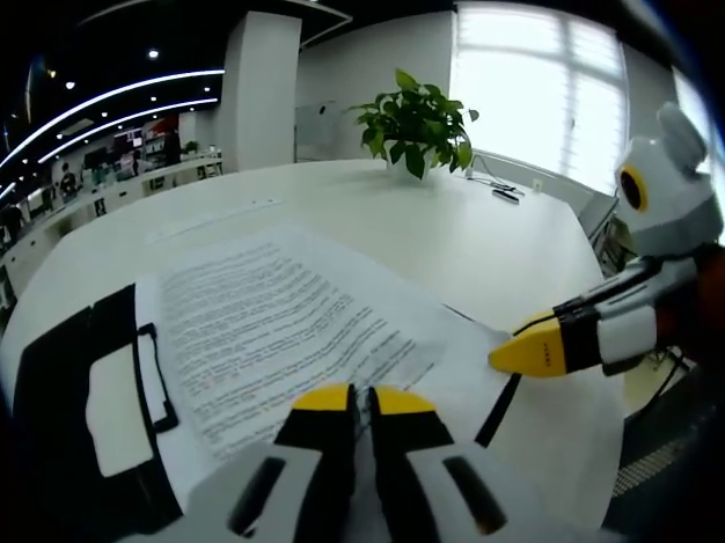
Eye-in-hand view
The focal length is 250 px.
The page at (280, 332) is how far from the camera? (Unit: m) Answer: Its depth is about 0.147 m.
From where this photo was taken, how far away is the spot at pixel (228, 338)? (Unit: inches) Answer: The camera is 5.4 in from the spot at pixel (228, 338).
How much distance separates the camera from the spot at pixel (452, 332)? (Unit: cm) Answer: Depth: 15.0 cm.
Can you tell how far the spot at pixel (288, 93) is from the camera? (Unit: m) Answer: Looks like 2.152 m.
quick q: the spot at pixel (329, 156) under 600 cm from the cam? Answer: yes
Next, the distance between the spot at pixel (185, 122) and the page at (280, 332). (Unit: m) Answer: approx 7.153 m
